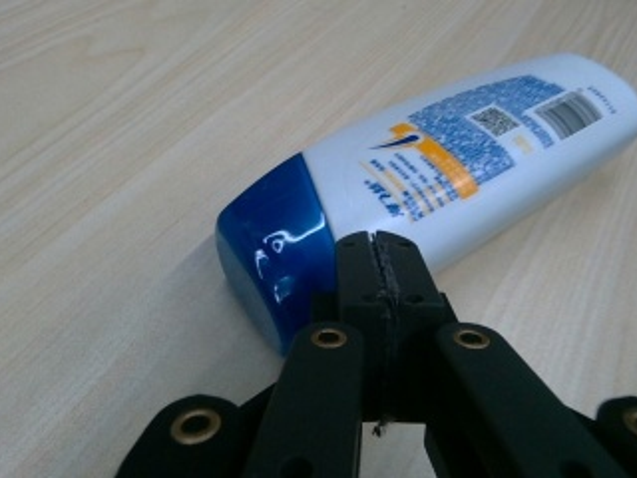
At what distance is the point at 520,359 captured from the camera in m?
0.064

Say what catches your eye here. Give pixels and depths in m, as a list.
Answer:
- bottle (470,162): 0.132 m

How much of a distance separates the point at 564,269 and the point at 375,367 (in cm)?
12.0

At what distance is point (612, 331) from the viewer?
152 millimetres

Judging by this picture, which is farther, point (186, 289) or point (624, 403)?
point (186, 289)

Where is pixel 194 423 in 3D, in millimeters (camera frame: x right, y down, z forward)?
(-17, 25, 58)

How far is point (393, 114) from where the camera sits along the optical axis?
0.144m

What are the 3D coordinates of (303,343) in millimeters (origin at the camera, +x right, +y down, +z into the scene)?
(-2, 17, 69)

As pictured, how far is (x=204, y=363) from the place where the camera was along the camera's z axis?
0.422 ft

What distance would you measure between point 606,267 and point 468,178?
0.270 ft

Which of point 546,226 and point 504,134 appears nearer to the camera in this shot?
point 504,134

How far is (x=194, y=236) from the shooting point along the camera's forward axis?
0.149 m

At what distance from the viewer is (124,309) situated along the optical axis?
0.438ft

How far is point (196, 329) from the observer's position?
13.3cm

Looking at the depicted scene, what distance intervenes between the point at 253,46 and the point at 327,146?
0.099 m

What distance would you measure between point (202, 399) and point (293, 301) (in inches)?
1.57

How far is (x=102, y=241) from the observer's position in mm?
144

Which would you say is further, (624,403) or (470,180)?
(470,180)
